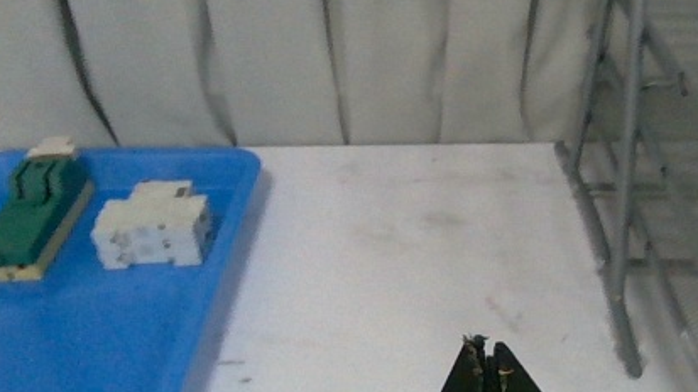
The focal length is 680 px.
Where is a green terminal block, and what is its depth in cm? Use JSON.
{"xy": [27, 217], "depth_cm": 51.5}
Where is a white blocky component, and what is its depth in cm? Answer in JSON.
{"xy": [154, 227], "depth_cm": 49.3}
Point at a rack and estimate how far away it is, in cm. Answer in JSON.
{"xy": [632, 205], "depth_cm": 43.9}
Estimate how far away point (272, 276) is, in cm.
50.5
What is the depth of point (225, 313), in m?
0.472
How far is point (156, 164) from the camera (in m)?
0.596
